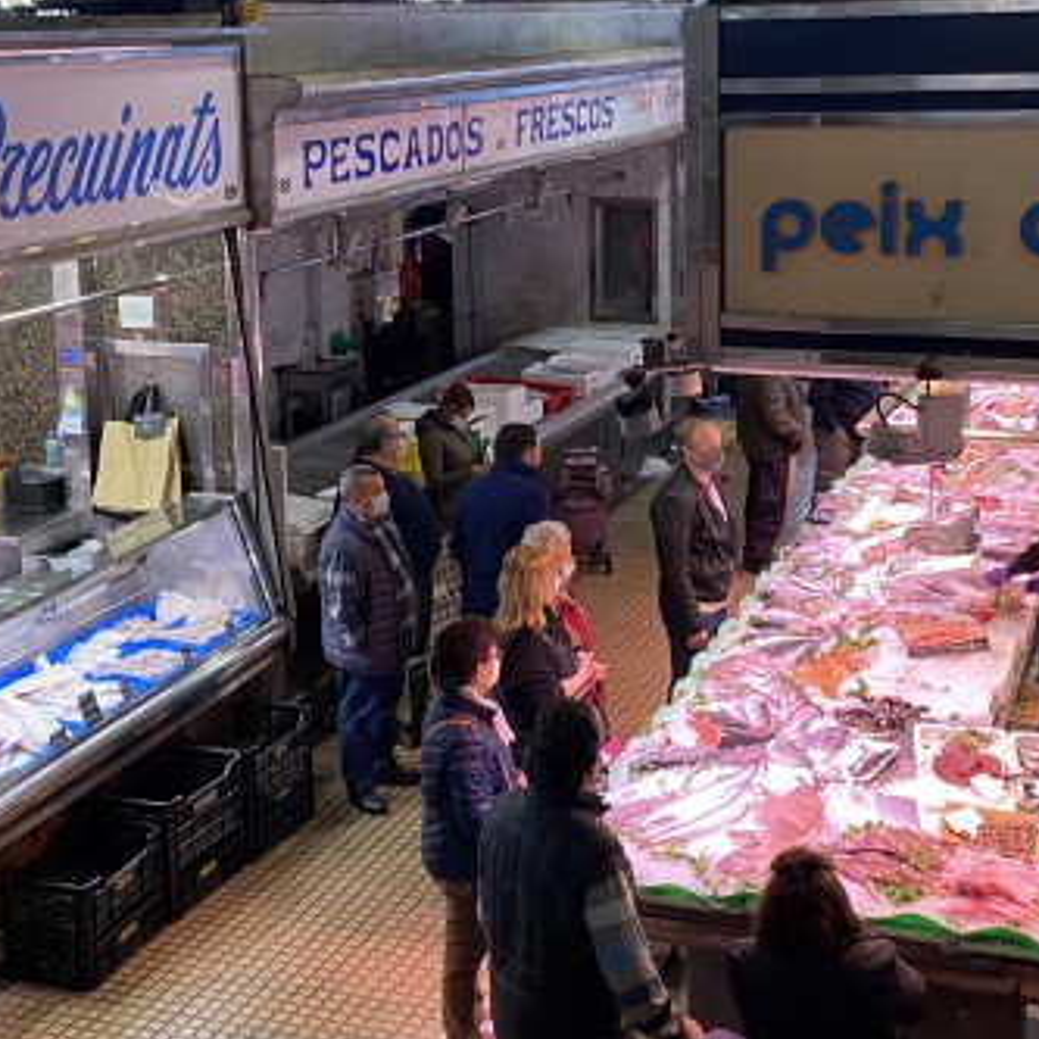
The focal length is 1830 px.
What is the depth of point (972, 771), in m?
6.016
